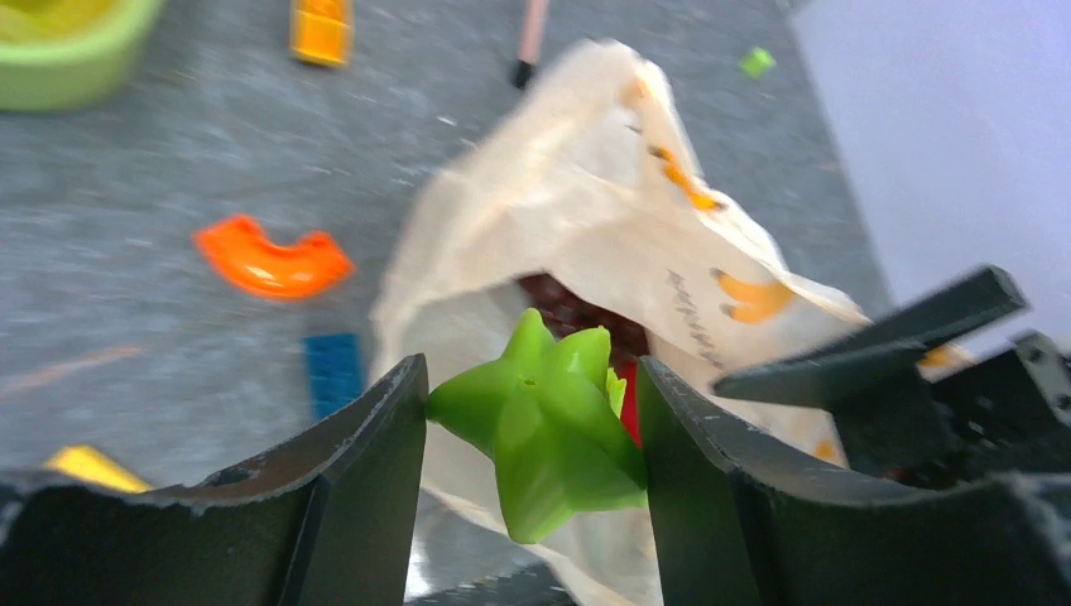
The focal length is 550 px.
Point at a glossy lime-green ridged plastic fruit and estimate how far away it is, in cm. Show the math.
Position in the image: (556, 442)
Endpoints: (507, 343), (566, 521)
Apparent size = √((566 − 507)² + (521 − 343)²) = 188 px
Actual size ≈ 4.7 cm
Distance from the camera = focal length × actual size ÷ apparent size = 550 × 4.7 ÷ 188 = 13.8 cm
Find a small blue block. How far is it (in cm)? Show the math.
Position in the image: (332, 370)
Endpoints: (307, 379), (362, 371)
Apparent size = √((362 − 307)² + (379 − 371)²) = 56 px
Actual size ≈ 3.3 cm
Distance from the camera = focal length × actual size ÷ apparent size = 550 × 3.3 ÷ 56 = 32.4 cm
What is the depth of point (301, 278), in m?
0.346
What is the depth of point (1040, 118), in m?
0.622
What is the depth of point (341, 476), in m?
0.076
